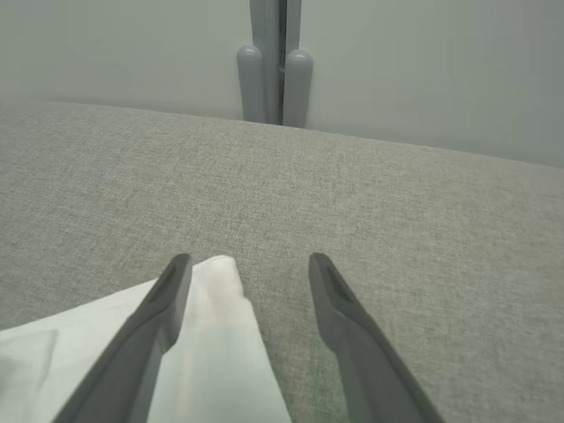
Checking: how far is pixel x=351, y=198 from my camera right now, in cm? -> Roughly 15.1 centimetres.
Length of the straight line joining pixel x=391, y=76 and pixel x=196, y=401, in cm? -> My estimate is 44.3 centimetres.
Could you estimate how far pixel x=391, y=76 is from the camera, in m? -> The camera is 0.418 metres from pixel x=391, y=76.
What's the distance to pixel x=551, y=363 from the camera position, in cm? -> Depth: 10.9 centimetres.
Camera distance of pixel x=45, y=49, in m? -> It's about 0.465 metres away.
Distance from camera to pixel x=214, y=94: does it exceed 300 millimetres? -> yes
